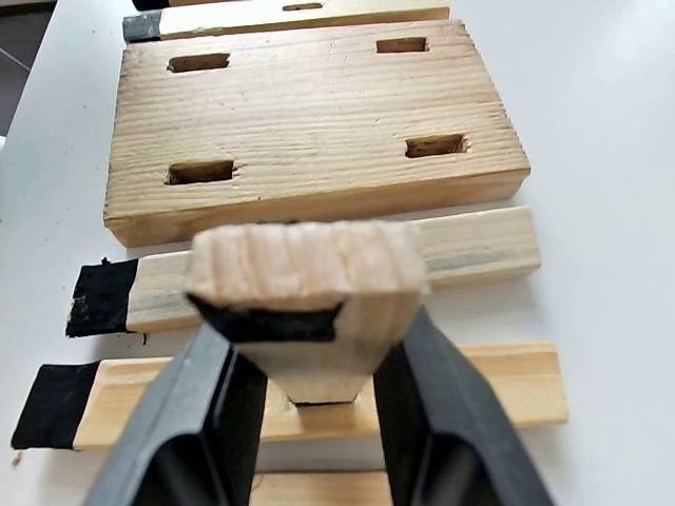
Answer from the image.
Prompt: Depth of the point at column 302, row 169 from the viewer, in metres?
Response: 0.159 metres.

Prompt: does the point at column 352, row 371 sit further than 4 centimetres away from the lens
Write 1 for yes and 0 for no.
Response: 1

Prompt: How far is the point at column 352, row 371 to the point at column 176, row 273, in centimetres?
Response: 10.4 centimetres.

